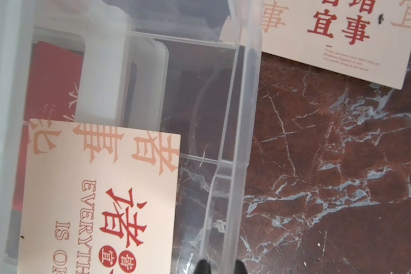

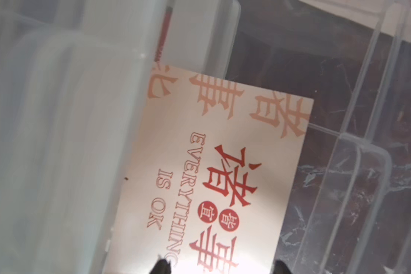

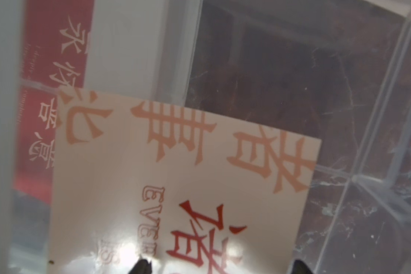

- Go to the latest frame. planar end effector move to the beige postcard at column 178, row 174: 0.016 metres to the left, 0.030 metres up.
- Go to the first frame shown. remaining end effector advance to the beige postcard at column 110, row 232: 0.040 metres.
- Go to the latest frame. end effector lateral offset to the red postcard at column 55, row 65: 0.113 metres to the left.
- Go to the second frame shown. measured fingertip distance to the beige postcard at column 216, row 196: 0.049 metres.
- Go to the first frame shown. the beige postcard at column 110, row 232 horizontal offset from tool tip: 0.063 metres to the left.
